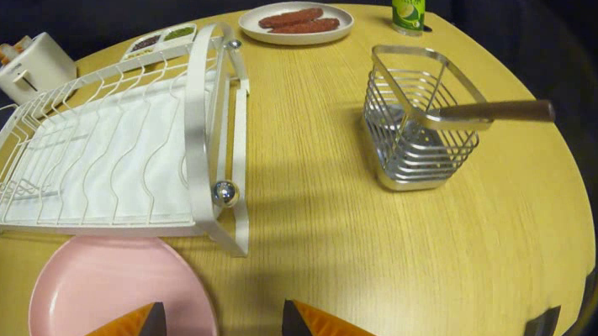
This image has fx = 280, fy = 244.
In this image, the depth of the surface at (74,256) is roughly 0.17 meters.
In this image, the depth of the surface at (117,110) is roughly 0.32 meters.
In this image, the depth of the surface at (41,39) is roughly 0.32 meters.
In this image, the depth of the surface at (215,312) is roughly 0.17 meters.
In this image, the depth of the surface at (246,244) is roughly 0.20 meters.
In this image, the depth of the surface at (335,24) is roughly 0.41 meters.
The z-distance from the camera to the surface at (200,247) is 0.20 meters.
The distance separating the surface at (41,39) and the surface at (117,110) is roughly 0.34 meters.
